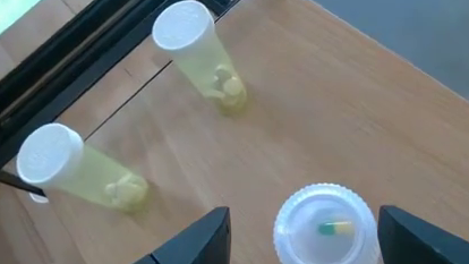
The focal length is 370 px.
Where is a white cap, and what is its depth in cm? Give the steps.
Location: (50, 151)
Edge pixels: (24, 180), (73, 131)
Size in the image = sqrt((73 - 24)**2 + (180 - 131)**2) = 69 px
Real size ~ 2.7 cm
Distance = focal length * real size / size in the image = 370 * 2.7 / 69 = 14.5 cm
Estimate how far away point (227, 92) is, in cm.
19.4
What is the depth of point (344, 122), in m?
0.189
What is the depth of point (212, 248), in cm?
8.1
